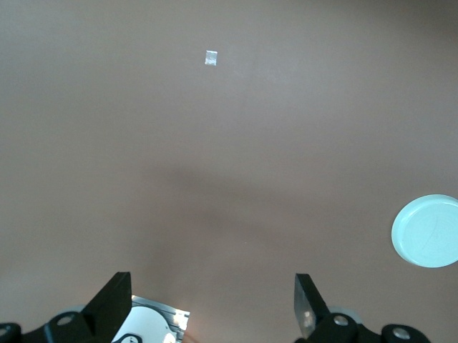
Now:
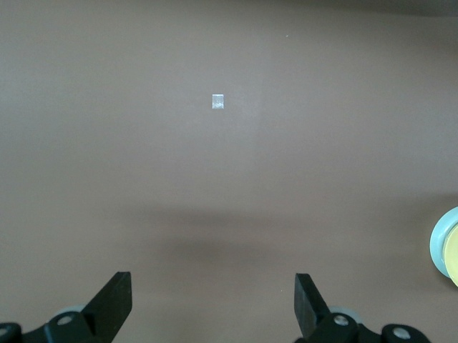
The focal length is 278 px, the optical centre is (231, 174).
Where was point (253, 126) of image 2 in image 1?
[241, 87]
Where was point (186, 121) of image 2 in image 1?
[179, 73]
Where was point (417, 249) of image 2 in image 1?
[380, 228]
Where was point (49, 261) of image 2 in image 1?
[50, 182]
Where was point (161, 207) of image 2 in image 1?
[148, 150]
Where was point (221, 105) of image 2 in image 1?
[214, 62]
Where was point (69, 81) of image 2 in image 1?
[77, 20]
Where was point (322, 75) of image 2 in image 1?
[316, 44]
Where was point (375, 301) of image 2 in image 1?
[330, 268]
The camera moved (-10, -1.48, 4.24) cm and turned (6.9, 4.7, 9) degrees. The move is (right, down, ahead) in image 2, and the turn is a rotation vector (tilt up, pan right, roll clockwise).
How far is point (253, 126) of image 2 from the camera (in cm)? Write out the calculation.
Match in image 1: (241, 87)
Lens distortion: small
Without the rotation = (241, 87) rotated by (-6.9, -4.7, -9) degrees = (208, 124)
Parallax in x = 208 - 253 = -45 px
Pixels from centre = 208 - 231 = -23 px
Depth = (focal length * move right - pixels from centre * move ahead) / parallax = (278 * (-10) - (-23) * 4.24) / (-45) = (-2780 - (-97.52)) / (-45) = -2682.48 / (-45) = 59.6 cm
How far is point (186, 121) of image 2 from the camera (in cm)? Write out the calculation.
Match in image 1: (179, 73)
Lens distortion: small
Without the rotation = (179, 73) rotated by (-6.9, -4.7, -9) degrees = (145, 119)
Parallax in x = 145 - 186 = -41 px
Pixels from centre = 145 - 231 = -86 px
Depth = (focal length * move right - pixels from centre * move ahead) / parallax = (278 * (-10) - (-86) * 4.24) / (-41) = (-2780 - (-364.64)) / (-41) = -2415.36 / (-41) = 58.9 cm
